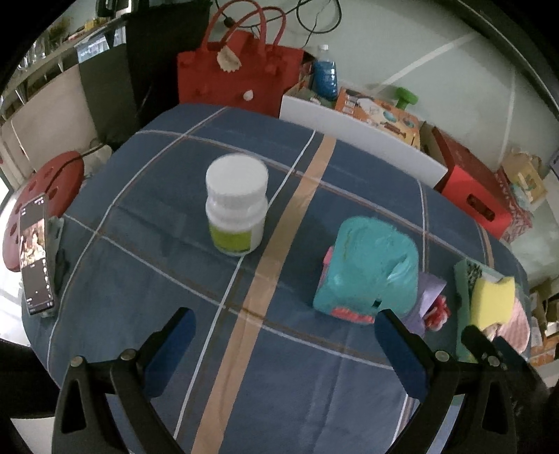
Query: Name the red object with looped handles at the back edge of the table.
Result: It is a red handbag.
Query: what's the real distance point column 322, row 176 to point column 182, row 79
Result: About 18.4 inches, straight-line.
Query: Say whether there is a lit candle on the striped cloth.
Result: No, there isn't.
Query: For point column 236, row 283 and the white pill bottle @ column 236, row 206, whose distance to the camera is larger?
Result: I think point column 236, row 283.
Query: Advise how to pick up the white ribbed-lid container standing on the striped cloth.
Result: Grip its sides gently, keeping it upright.
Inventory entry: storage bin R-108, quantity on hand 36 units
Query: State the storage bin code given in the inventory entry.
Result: The storage bin code is R-108.
